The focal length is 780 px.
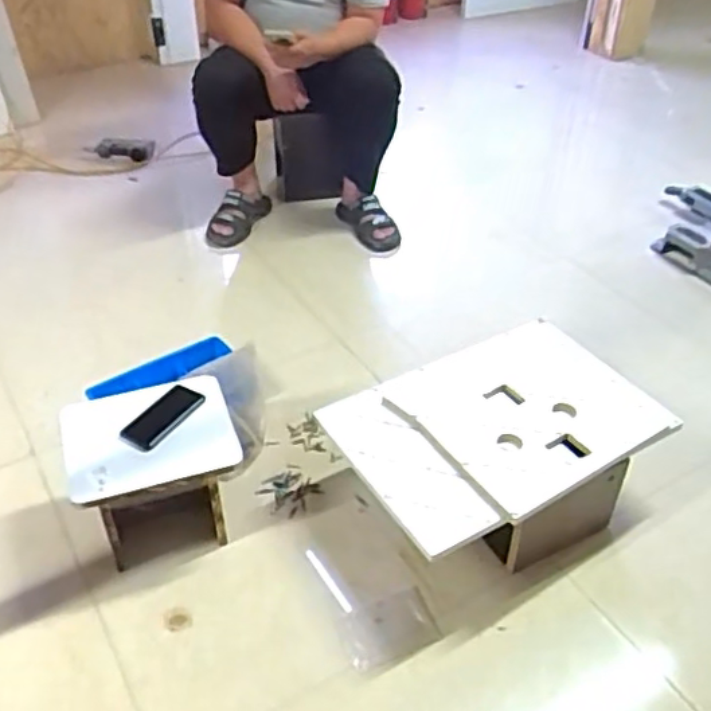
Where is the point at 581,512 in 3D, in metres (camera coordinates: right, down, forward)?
(0.440, 0.307, 1.520)

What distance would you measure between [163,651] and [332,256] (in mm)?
1308

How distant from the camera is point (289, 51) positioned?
210.7 cm

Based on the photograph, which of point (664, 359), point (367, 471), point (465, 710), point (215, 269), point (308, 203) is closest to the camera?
point (465, 710)

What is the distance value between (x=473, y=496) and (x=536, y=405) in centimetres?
27.6

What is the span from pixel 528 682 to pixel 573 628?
0.152 metres

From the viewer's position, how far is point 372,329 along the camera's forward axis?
7.151ft

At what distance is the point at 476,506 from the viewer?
1.365m

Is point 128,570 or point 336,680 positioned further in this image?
point 128,570

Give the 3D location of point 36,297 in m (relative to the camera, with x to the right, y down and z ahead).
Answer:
(-0.961, -0.174, 2.343)

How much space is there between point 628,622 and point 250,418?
87.2cm

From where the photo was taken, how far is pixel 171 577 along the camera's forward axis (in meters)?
1.512

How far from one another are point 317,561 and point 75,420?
0.549m

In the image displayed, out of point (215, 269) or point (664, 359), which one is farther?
point (215, 269)

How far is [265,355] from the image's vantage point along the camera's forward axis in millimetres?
2055

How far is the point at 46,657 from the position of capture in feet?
4.517

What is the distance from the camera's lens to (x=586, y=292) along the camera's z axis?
7.519 feet

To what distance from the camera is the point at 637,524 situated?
5.339ft

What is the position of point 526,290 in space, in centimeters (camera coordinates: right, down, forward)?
(51.4, -19.4, 235.0)

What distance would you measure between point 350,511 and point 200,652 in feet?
1.335

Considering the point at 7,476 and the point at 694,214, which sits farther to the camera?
the point at 694,214

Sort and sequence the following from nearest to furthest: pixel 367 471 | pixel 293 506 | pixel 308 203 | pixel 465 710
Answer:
pixel 465 710
pixel 367 471
pixel 293 506
pixel 308 203

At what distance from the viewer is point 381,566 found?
1.515m
